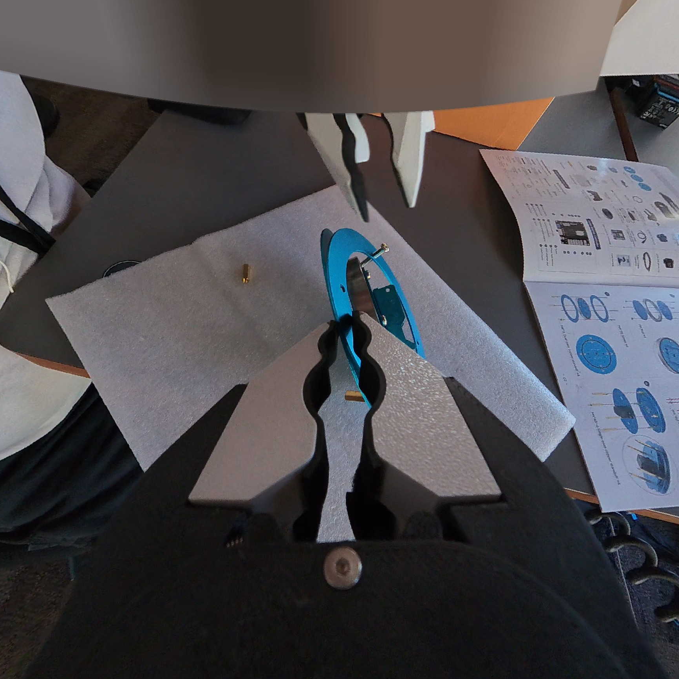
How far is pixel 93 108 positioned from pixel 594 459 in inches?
76.83

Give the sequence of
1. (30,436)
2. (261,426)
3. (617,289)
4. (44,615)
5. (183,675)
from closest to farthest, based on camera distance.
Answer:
(183,675)
(261,426)
(30,436)
(617,289)
(44,615)

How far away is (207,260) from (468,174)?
317 millimetres

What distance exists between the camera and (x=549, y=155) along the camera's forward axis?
41.4 centimetres

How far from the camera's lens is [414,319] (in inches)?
10.81

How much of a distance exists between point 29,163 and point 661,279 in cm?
60.0

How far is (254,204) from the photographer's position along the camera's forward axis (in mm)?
308

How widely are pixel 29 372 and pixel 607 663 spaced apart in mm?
330

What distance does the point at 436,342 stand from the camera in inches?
10.58

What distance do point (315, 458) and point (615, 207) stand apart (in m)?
0.474

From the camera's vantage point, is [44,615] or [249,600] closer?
[249,600]

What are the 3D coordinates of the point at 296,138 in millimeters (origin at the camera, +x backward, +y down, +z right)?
(-360, -224, -47)

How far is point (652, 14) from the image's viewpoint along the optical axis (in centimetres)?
28.8

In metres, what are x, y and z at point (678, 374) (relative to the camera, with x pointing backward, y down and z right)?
(-0.288, 0.033, 0.321)

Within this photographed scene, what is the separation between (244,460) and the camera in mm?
72

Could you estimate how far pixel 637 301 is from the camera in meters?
0.321

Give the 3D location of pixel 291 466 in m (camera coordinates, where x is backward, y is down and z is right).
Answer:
(-0.070, 0.028, -0.011)

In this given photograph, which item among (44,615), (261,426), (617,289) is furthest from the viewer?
(44,615)

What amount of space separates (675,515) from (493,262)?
0.258 meters

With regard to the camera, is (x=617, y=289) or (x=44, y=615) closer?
(x=617, y=289)

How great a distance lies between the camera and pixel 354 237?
7.75 inches

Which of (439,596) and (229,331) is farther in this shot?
(229,331)

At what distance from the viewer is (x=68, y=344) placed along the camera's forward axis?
0.741 ft
